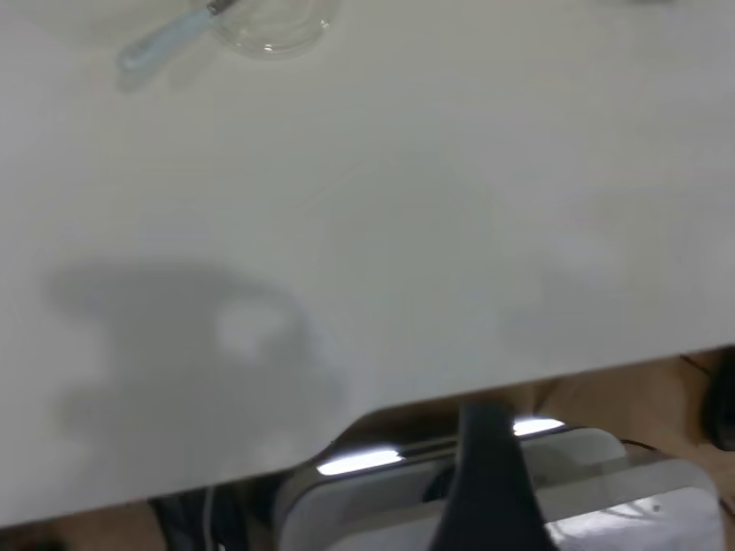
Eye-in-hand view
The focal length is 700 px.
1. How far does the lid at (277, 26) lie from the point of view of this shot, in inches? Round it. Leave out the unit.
16
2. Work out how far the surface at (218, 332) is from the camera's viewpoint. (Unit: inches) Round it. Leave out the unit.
16
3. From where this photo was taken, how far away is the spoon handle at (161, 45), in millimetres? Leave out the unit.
400
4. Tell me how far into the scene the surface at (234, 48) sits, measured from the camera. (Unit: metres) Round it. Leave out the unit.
0.41
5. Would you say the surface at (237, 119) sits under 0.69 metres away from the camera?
Yes
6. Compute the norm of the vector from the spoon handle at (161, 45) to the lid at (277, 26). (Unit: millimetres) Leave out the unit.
67
